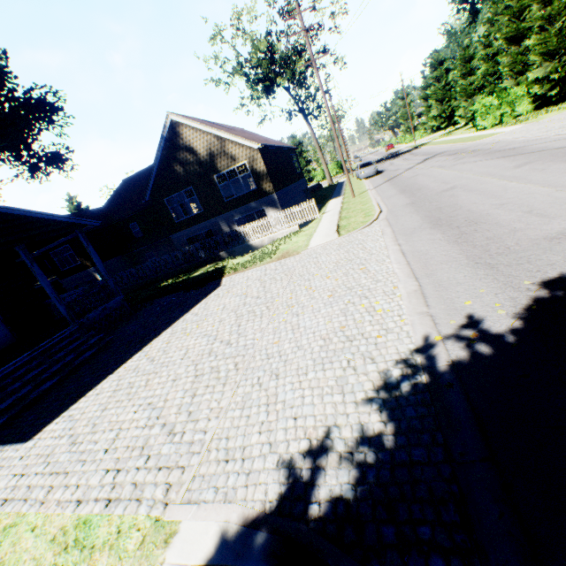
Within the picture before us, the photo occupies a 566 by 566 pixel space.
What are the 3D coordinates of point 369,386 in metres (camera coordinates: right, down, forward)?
(1.21, 1.46, 3.97)

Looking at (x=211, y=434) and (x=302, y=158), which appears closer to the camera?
(x=211, y=434)

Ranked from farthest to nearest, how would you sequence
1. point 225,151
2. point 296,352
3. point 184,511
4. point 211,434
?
point 225,151 > point 296,352 > point 211,434 > point 184,511

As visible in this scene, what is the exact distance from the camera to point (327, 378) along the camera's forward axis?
4.40 meters

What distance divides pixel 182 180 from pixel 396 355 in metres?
22.5

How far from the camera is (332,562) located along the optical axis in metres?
2.33

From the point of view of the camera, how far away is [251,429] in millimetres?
4090

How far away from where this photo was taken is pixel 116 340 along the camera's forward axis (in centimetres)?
1098

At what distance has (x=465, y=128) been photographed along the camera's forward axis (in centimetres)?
4231

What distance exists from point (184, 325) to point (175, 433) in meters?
5.11

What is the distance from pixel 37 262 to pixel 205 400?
5422 cm

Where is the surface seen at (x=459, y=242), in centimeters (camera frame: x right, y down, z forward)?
(447, -102, 717)

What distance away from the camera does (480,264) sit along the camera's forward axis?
5832 mm

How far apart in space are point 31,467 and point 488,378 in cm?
788

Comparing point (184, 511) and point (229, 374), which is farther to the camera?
point (229, 374)

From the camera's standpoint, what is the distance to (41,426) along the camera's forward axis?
6754 millimetres

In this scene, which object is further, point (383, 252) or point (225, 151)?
point (225, 151)

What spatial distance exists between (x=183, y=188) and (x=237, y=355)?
20.0 m

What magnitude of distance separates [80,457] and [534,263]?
8969mm

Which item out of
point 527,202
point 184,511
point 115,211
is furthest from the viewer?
point 115,211

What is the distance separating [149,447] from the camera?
15.2 feet

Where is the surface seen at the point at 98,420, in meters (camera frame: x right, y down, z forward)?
(-3.92, 2.92, 6.01)

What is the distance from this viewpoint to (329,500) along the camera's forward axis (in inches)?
111
